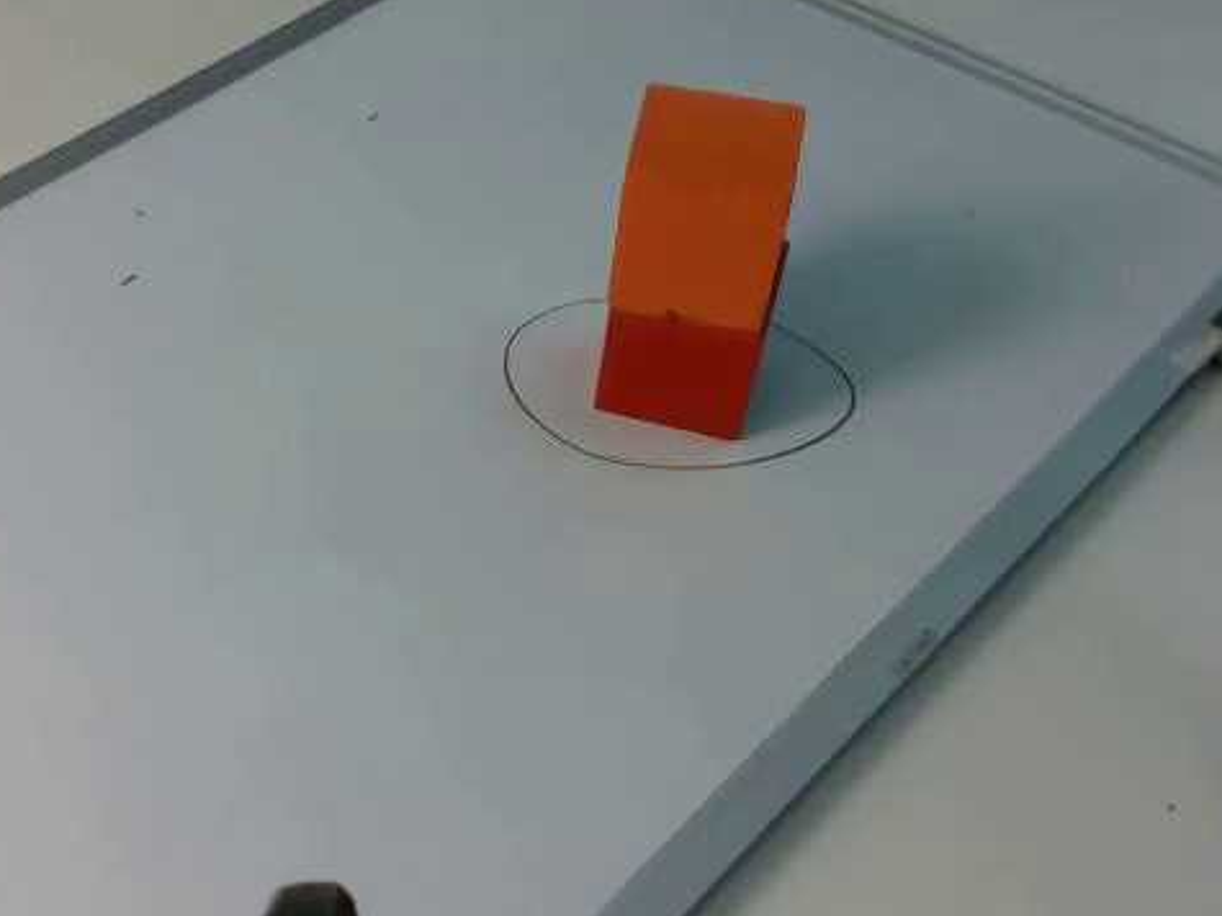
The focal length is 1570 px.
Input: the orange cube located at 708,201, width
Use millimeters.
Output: 52 millimeters
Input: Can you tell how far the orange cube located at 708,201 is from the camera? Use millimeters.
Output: 469 millimeters
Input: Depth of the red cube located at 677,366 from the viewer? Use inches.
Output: 20.3 inches
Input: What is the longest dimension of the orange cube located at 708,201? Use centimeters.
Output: 11.1 centimeters
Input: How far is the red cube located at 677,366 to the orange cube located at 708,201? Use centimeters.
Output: 6.4 centimeters
